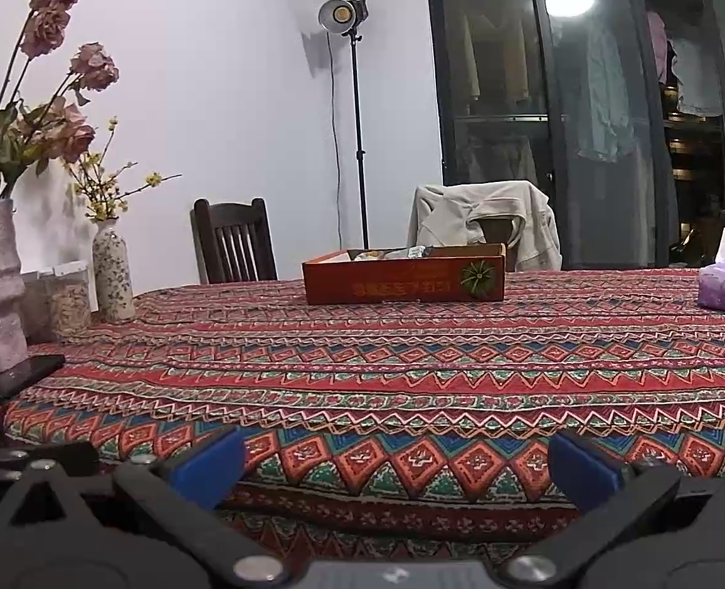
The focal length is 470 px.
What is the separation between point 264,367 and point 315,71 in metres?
1.963

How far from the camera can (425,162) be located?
2228 millimetres

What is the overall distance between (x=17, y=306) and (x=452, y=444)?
2.109 ft

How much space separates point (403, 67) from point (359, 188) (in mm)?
674

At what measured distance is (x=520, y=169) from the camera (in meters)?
2.328

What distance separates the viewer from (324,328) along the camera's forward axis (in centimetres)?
61.0

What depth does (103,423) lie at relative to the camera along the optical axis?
34.7 cm

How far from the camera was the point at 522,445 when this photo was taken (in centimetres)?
26.7

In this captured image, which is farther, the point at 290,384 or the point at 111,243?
the point at 111,243

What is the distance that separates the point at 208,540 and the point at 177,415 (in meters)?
0.334

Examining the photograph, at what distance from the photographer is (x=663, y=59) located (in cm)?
228.0

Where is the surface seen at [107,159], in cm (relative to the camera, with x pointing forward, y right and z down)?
(92.3, -58.8, -31.4)

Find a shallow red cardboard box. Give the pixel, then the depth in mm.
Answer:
(404, 281), 730 mm

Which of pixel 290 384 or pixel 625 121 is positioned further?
pixel 625 121

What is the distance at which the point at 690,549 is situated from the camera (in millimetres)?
47

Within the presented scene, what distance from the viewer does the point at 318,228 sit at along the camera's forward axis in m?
2.061

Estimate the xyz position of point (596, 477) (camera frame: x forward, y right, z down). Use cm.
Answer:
(9.1, 5.3, 4.1)

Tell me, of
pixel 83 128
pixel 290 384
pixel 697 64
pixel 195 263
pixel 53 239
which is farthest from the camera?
pixel 697 64
